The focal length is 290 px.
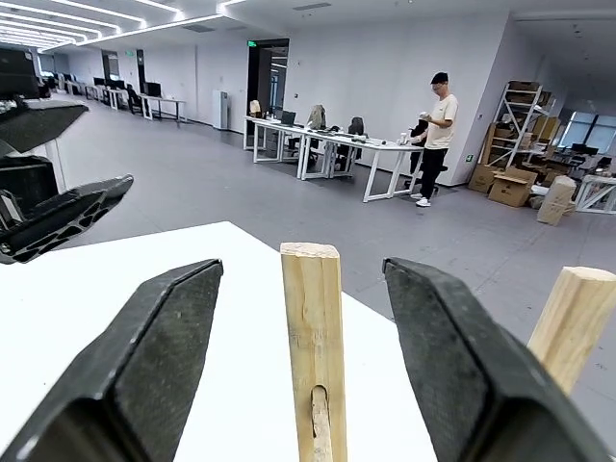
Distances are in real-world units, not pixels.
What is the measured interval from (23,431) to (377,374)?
0.38 meters

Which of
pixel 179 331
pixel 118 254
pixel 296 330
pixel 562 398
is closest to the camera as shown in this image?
pixel 562 398

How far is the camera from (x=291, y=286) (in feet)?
0.33

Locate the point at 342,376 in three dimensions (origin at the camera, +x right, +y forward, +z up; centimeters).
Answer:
(1.4, 11.0, -4.8)

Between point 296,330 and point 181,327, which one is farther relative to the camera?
point 296,330

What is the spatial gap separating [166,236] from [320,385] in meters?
0.62

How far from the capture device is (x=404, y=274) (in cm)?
8.4

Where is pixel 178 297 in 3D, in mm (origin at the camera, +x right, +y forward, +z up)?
(-31, 72, -12)

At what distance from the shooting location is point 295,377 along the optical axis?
11.0 centimetres

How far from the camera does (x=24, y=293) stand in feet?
1.44

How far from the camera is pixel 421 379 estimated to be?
7.5 cm

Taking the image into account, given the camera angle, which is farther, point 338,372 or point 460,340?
point 338,372

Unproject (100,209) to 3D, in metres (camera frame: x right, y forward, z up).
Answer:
(-0.126, 0.181, 0.025)

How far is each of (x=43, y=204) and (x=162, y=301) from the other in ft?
0.56

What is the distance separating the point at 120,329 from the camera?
5.9 cm

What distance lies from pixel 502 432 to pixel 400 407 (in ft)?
1.08

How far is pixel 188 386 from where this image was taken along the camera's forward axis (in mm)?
74

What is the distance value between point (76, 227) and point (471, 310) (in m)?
0.21

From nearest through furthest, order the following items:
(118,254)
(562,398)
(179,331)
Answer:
(562,398)
(179,331)
(118,254)

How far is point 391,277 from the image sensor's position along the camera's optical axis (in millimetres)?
95

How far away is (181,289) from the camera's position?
0.07 metres

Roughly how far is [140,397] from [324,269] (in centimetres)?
6.0

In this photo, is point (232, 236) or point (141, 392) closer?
point (141, 392)
